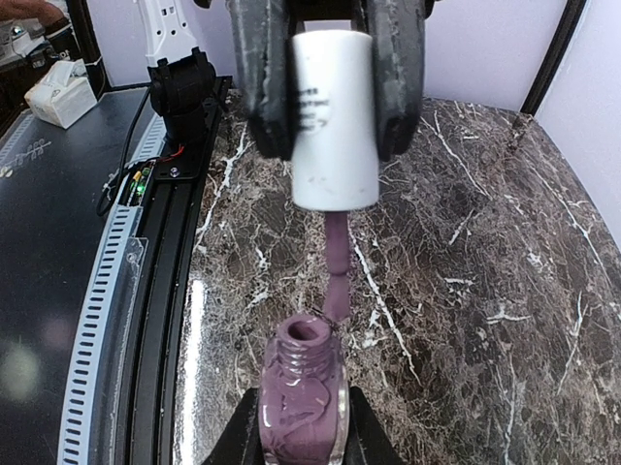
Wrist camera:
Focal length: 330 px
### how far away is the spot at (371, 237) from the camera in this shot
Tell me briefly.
From the lens, the spot at (371, 237) is about 0.401 m away.

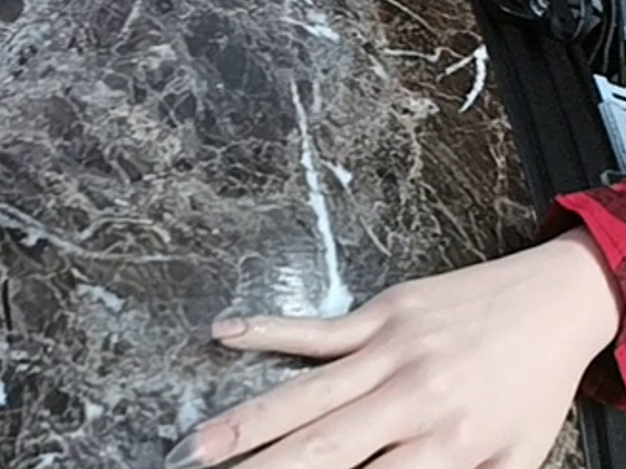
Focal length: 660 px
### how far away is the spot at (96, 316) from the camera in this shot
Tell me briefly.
From the lens, the spot at (96, 316) is about 0.202 m away.

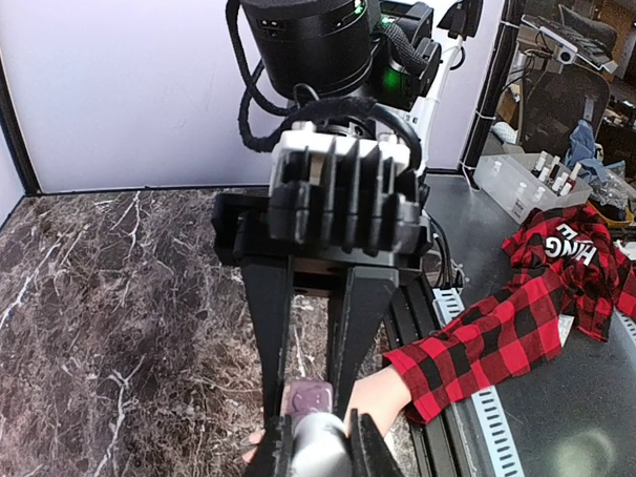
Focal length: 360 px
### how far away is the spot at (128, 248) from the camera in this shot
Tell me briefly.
From the lens, the spot at (128, 248) is about 0.528 m away.

